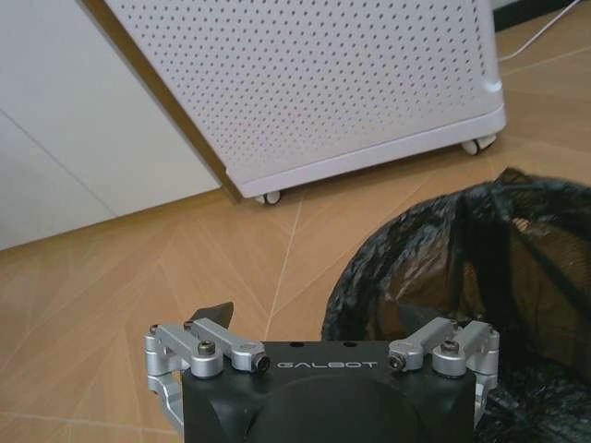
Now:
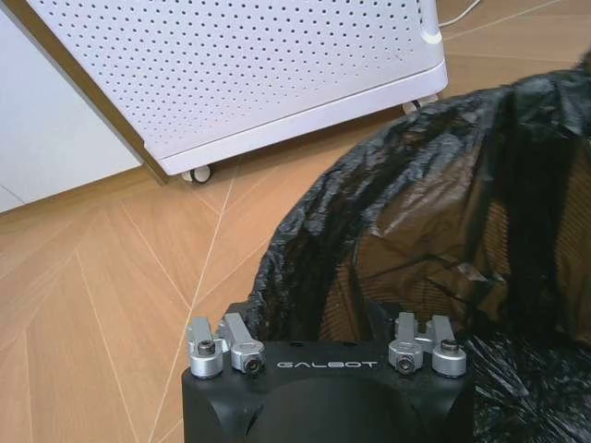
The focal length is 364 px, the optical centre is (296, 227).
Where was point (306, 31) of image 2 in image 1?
[378, 81]
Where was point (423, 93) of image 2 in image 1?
[483, 133]
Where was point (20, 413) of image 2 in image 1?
[127, 396]
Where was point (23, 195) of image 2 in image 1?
[115, 209]
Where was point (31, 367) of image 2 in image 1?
[131, 359]
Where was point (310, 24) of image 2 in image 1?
[383, 76]
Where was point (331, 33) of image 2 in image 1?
[401, 83]
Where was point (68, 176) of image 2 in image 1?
[154, 194]
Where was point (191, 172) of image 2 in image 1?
[264, 195]
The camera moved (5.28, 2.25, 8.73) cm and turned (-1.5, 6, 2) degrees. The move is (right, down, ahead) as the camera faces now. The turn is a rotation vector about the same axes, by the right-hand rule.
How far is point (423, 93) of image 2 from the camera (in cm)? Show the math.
Same point in image 1: (483, 133)
Lens distortion: small
Without the rotation = (483, 133) rotated by (1.5, -6, -2) degrees = (435, 122)
Shift in y = 122 − 93 = 29 px
Pixels from centre = 122 − 227 = -105 px
Depth = (focal length × move down − pixels from centre × move ahead) ÷ shift = (364 × 2.25 − (-105) × 8.73) ÷ 29 = (819 − (-916.65)) ÷ 29 = 1735.65 ÷ 29 = 59.9 cm
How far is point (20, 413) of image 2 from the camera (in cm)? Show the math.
Same point in image 1: (127, 396)
Lens distortion: small
Without the rotation = (127, 396) rotated by (1.5, -6, -2) degrees = (87, 400)
Shift in x = 87 − 20 = 67 px
Pixels from centre = 87 − 296 = -209 px
Depth = (focal length × move right − pixels from centre × move ahead) ÷ shift = (364 × 5.28 − (-209) × 8.73) ÷ 67 = (1921.92 − (-1824.57)) ÷ 67 = 3746.49 ÷ 67 = 55.9 cm
